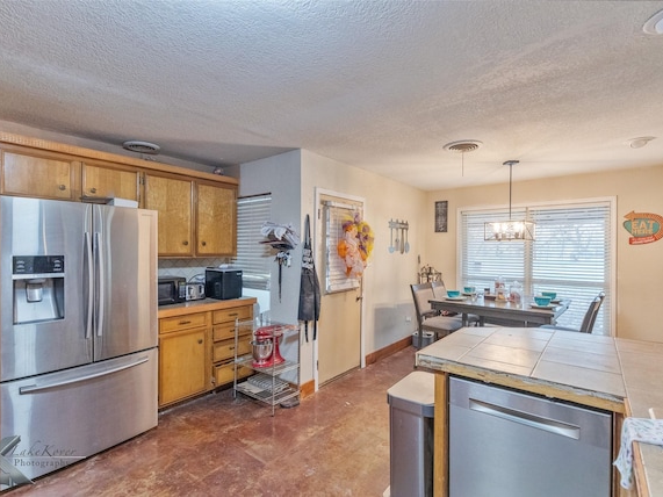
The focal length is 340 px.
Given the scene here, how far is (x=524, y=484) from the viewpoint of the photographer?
1285 millimetres

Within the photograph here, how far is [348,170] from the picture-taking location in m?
3.84

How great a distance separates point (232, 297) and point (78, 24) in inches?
98.9

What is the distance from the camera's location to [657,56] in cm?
164

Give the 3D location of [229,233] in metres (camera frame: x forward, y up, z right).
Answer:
(3.79, 0.16, -1.14)

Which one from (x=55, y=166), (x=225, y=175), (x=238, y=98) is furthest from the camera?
(x=225, y=175)

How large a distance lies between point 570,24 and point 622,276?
146 inches

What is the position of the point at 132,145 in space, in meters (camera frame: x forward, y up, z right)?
(3.13, 0.94, -1.81)

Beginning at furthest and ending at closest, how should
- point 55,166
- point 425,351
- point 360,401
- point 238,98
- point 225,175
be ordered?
point 225,175 → point 360,401 → point 55,166 → point 238,98 → point 425,351

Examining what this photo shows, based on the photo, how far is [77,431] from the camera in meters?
2.25

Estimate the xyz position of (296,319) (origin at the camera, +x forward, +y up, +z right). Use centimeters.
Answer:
(329, -69, -33)

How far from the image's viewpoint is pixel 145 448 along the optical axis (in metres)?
2.44

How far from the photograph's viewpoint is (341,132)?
9.15 feet

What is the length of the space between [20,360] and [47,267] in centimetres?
56

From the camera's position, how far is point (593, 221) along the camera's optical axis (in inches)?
162

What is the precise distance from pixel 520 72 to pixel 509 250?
3.35m

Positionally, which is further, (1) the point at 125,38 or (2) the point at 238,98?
(2) the point at 238,98

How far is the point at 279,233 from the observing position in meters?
3.14

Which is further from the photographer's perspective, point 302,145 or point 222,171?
point 222,171

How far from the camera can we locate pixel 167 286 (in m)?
3.14

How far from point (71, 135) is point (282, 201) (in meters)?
1.85

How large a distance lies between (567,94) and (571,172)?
252 cm
